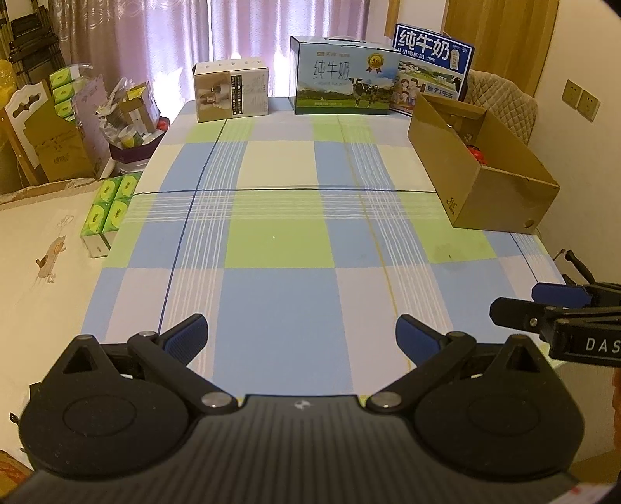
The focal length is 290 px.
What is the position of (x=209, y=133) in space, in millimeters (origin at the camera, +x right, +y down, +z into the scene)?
(-216, -264, 613)

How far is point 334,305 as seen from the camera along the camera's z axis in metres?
0.35

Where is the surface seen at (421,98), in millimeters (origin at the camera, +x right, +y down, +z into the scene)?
(271, -342, 561)

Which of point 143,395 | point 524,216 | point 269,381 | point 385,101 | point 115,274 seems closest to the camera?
point 143,395

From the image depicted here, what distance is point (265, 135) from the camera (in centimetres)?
61.7

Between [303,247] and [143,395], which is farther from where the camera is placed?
[303,247]

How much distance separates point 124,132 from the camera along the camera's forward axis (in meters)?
0.94

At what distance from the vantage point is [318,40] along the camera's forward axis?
1.903ft

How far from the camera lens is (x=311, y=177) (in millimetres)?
519

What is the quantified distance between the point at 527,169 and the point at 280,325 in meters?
0.58

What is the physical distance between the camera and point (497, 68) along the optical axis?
0.69 meters

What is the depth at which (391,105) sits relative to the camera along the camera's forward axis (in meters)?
0.77

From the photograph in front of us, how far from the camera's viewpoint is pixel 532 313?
0.15 meters

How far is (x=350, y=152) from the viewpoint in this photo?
1.946 ft

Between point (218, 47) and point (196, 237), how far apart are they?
1396mm

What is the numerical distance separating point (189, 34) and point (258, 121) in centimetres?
109.8

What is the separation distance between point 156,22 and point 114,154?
2.666 ft

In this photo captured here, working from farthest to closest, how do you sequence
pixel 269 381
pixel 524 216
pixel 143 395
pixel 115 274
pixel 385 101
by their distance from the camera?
pixel 385 101
pixel 524 216
pixel 115 274
pixel 269 381
pixel 143 395

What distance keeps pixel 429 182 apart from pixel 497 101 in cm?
59.4

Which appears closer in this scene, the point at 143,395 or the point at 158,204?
the point at 143,395

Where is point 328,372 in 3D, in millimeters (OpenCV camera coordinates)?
(28, 133, 288)

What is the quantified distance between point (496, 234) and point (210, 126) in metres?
0.67

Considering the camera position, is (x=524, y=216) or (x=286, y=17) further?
(x=286, y=17)
